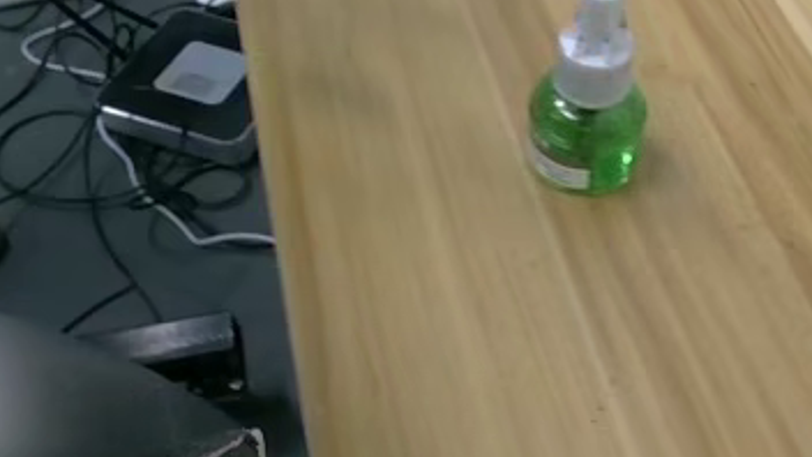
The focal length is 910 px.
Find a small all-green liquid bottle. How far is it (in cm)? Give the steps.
Location: (587, 107)
Opposite edges: (540, 84), (635, 84)
Span in the image = 635 - 540 = 95 px
Real span ≈ 3.4 cm
Depth = focal length · real span / span in the image = 910 · 3.4 / 95 = 32.6 cm
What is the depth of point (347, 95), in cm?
35.7
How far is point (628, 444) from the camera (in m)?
0.281
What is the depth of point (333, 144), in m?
0.342
